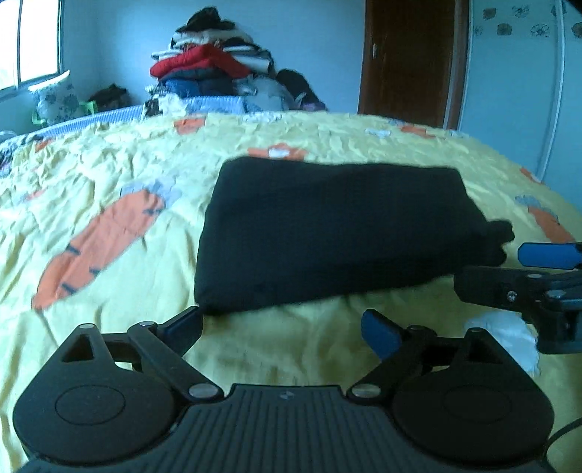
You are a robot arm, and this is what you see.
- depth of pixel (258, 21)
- around 70.6 inches
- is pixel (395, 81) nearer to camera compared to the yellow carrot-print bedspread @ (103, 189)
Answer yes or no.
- no
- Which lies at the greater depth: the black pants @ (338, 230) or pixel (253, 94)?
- pixel (253, 94)
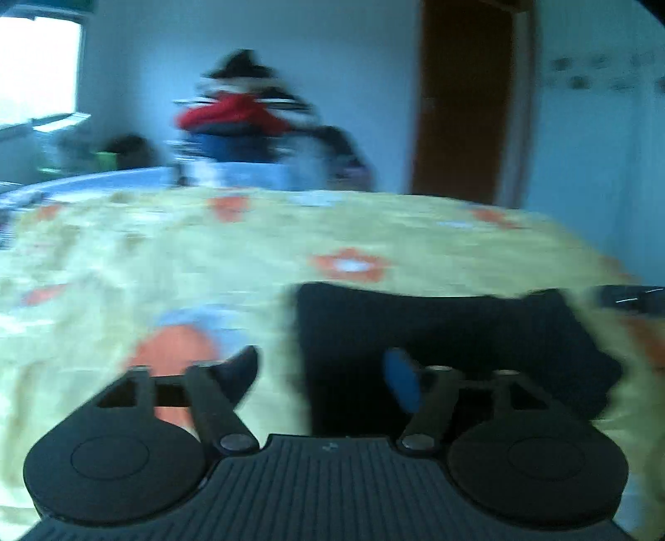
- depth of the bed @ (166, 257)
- around 14.4 inches
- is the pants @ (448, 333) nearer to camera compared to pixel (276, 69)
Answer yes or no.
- yes
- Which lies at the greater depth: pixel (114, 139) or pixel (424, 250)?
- pixel (114, 139)
